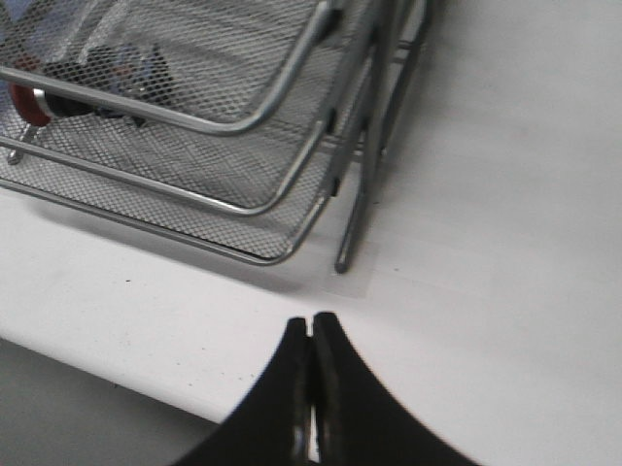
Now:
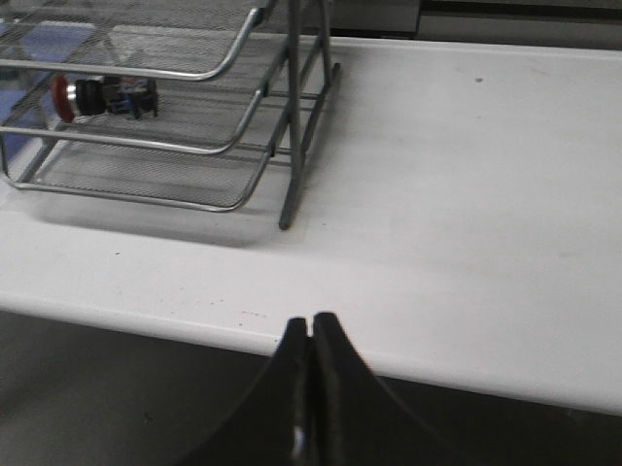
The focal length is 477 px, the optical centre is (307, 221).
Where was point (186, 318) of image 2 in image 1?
[206, 398]
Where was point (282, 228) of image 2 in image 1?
[338, 271]
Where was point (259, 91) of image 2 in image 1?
[321, 122]
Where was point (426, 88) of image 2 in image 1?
[574, 35]
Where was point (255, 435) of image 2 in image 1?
on the gripper
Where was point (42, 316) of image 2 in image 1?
[40, 354]
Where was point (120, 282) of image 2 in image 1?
[130, 325]
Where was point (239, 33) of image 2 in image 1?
[293, 54]
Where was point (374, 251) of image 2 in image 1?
[464, 328]
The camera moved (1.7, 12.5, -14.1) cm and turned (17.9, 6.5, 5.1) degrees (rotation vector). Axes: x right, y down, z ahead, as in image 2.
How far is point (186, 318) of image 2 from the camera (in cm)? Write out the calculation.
In image 1: (206, 398)
Lens distortion: small
Without the rotation = (206, 398) rotated by (-17.9, -6.5, -5.1) degrees = (149, 622)
Shift in y = 622 - 318 = 304 px
Pixels from centre = 622 - 221 = 401 px
Depth = (focal length * move down - pixels from centre * move ahead) / shift = (477 * 12.5 - 401 * (-14.1)) / 304 = (5962.5 - (-5654.1)) / 304 = 11616.6 / 304 = 38.2 cm
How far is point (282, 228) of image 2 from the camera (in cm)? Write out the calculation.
In image 1: (338, 271)
Lens distortion: small
Without the rotation = (338, 271) rotated by (-17.9, -6.5, -5.1) degrees = (296, 431)
Shift in y = 431 - 228 = 203 px
Pixels from centre = 431 - 221 = 210 px
Depth = (focal length * move down - pixels from centre * move ahead) / shift = (477 * 12.5 - 210 * (-14.1)) / 203 = (5962.5 - (-2961)) / 203 = 8923.5 / 203 = 44.0 cm
